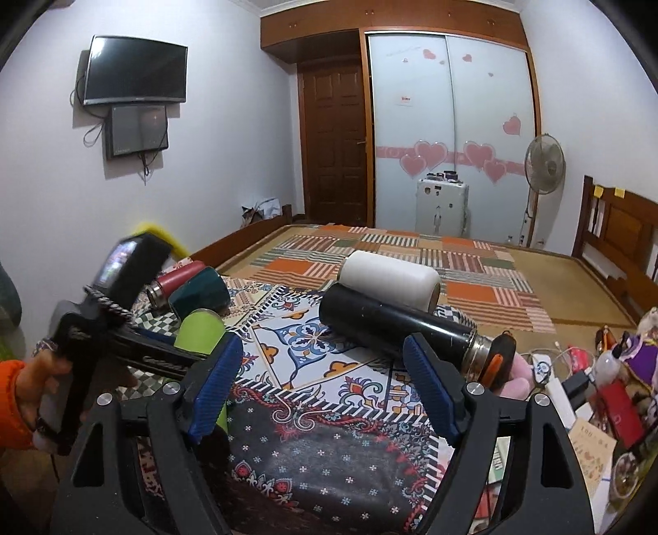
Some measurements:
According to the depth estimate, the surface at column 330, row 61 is 7.0 ft from the camera.
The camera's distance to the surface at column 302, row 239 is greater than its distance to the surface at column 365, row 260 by 3.1 ft.
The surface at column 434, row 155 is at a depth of 5.9 ft.
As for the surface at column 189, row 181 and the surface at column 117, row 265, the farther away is the surface at column 189, row 181.
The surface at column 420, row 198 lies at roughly 5.5 ft from the camera.
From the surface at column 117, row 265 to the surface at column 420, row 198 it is 6.0 ft.
